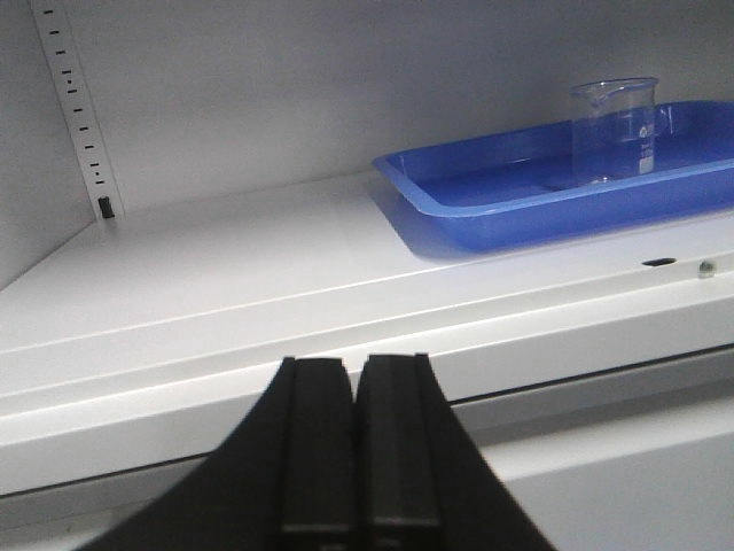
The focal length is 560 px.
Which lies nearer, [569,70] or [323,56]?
[323,56]

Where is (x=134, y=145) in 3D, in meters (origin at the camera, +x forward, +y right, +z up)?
(0.617, -0.238, 0.113)

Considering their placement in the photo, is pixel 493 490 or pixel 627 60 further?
pixel 627 60

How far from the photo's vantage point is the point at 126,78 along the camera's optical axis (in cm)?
59.6

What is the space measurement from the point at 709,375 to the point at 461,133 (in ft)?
1.463

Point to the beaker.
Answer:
[614,130]

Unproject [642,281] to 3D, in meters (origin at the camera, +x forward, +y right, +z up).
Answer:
(0.268, 0.134, -0.015)

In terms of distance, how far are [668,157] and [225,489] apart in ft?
1.663

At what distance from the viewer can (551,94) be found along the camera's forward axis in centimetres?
66.2

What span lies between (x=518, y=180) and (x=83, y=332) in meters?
0.347

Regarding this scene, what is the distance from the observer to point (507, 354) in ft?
0.806

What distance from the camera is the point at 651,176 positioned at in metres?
0.313

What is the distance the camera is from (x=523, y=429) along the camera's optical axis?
0.260 m

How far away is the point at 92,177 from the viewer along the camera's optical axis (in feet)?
2.027

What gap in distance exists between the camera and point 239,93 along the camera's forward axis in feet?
2.021

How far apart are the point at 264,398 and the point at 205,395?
155 mm

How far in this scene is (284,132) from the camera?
633 millimetres

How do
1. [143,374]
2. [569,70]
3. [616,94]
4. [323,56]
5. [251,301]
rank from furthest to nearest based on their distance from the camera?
[569,70]
[323,56]
[616,94]
[251,301]
[143,374]
